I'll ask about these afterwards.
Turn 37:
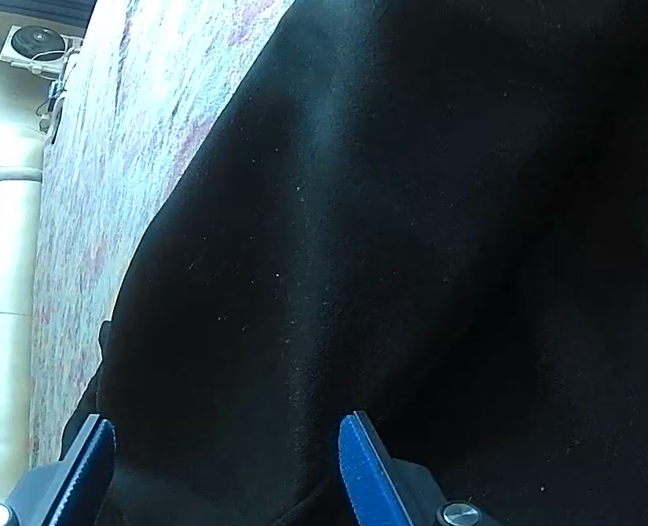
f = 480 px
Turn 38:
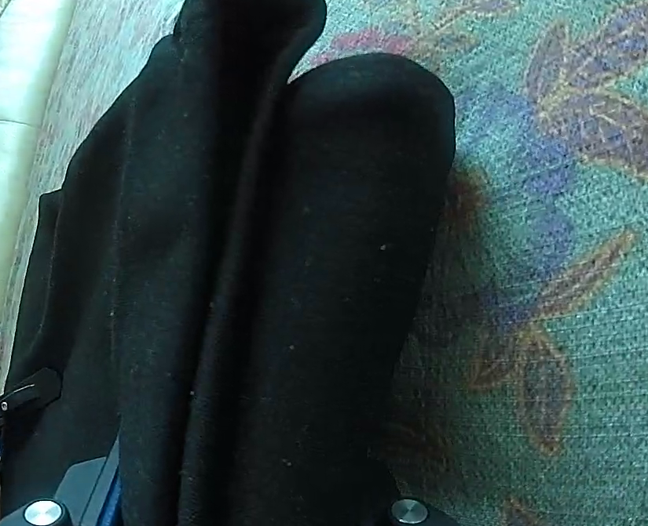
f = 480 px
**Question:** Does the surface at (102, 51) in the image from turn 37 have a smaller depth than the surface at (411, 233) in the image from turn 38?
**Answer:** no

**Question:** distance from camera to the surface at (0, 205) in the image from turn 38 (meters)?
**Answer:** 1.12 meters

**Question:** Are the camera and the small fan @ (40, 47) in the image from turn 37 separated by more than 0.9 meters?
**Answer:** yes

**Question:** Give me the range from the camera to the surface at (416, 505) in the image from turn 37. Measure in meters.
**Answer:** 0.08 meters

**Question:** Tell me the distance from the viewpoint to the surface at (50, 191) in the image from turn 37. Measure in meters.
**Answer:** 1.32 meters

